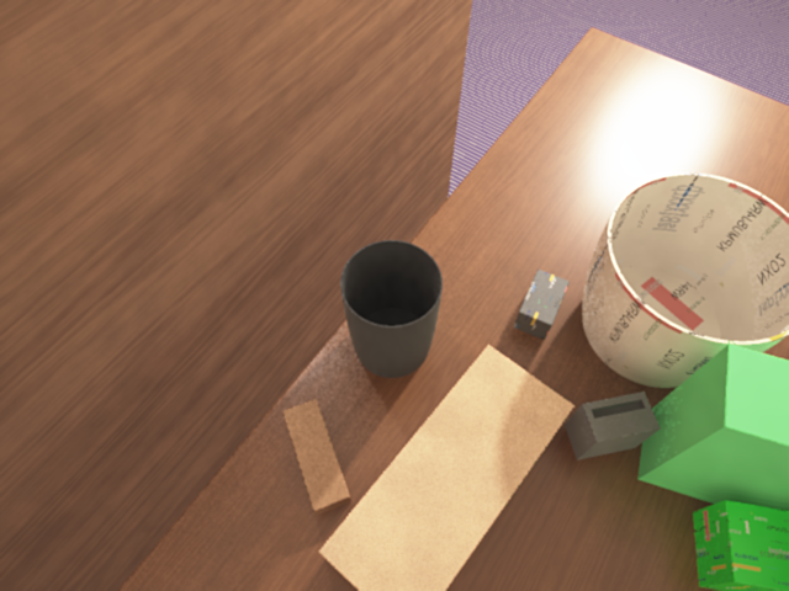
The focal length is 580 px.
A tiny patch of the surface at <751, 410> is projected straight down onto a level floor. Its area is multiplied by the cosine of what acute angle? about 0 deg
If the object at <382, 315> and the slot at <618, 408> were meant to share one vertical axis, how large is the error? about 23.0 cm
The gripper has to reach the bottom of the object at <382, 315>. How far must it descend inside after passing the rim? about 12.5 cm
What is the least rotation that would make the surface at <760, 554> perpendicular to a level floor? about 90 deg
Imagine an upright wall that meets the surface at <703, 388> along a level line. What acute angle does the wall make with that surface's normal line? about 90 deg
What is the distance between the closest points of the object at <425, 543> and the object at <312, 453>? about 1.5 cm
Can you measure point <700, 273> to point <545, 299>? about 18.7 cm
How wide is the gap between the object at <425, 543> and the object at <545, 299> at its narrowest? about 6.0 cm
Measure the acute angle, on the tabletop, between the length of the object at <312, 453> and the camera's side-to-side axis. about 68 deg
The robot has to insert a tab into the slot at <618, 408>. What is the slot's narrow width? about 0.9 cm
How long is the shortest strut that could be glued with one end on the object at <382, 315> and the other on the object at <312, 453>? about 6.2 cm
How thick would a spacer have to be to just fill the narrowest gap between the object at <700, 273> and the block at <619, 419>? about 2.7 cm
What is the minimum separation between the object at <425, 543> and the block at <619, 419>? about 0.4 cm
